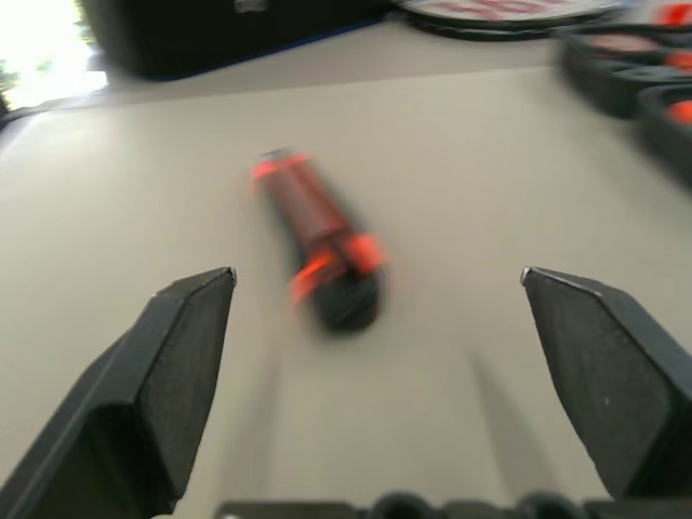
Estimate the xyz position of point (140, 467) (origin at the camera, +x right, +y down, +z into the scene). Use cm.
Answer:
(-3.1, 3.1, 6.3)

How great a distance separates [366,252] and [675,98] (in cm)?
20.8

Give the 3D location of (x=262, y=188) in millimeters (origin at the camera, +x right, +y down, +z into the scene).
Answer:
(-40, -35, 203)

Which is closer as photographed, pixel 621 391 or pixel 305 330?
pixel 621 391

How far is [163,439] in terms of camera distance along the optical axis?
0.209 feet

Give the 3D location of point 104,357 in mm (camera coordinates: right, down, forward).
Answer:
(-37, 15, 64)

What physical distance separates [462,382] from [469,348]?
0.045 ft

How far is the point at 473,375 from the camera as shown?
139mm

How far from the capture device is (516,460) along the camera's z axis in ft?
0.389

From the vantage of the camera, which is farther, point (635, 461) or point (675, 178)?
point (675, 178)

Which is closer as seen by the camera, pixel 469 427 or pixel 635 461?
pixel 635 461

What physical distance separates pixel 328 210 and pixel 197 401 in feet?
0.354

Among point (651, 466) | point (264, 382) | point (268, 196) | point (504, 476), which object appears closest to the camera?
point (651, 466)

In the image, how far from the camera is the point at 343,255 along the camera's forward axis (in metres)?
0.154

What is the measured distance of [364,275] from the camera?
150mm

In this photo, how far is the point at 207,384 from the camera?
0.272ft

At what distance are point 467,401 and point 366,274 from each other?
0.174ft

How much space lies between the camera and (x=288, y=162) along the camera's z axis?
20.2 centimetres

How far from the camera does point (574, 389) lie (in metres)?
0.082

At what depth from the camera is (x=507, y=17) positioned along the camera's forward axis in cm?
40.2

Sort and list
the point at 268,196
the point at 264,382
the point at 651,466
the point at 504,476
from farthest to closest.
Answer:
the point at 268,196
the point at 264,382
the point at 504,476
the point at 651,466

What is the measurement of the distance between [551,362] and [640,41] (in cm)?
32.5
